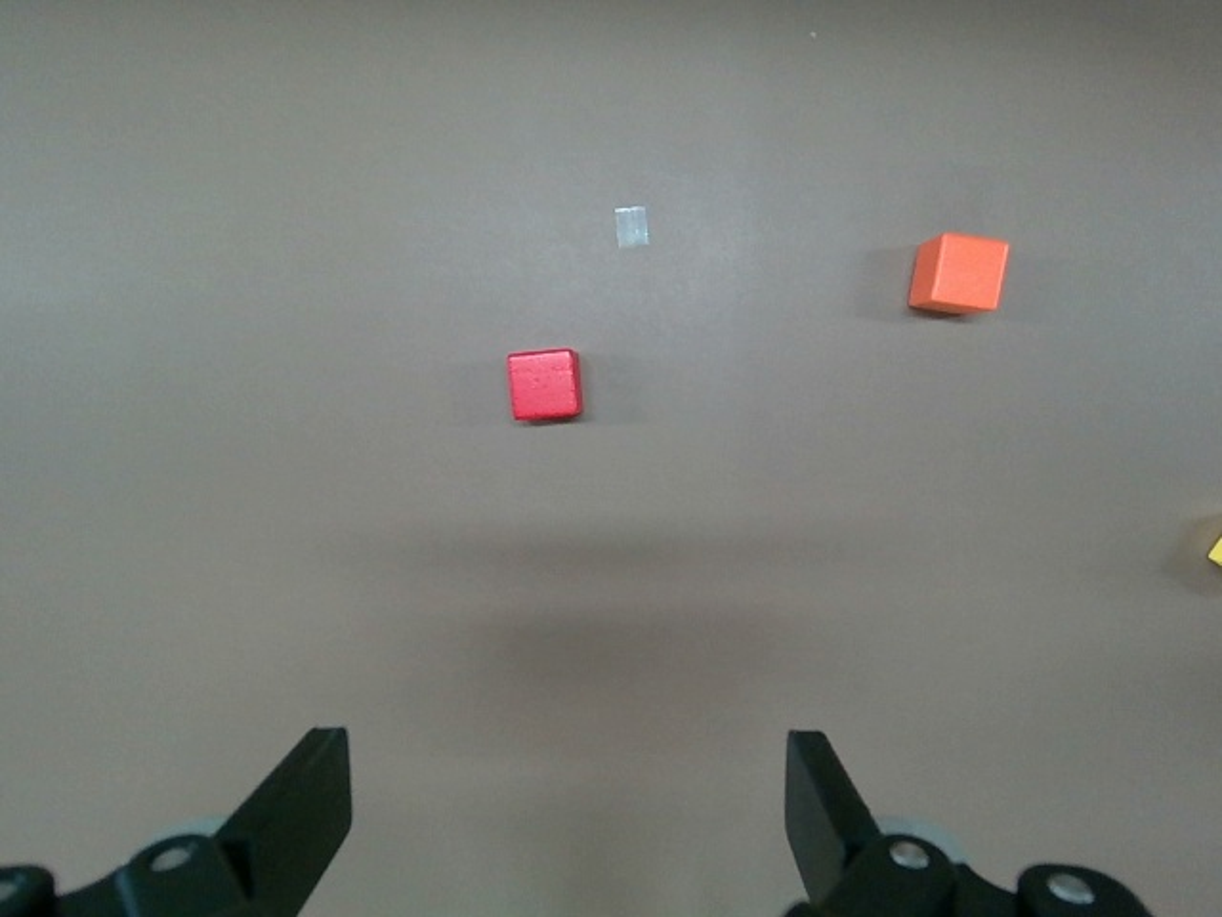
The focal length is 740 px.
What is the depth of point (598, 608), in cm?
61.5
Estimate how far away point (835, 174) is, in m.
0.563
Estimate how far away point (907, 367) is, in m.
0.582
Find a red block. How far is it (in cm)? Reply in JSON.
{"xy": [545, 377], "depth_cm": 54.2}
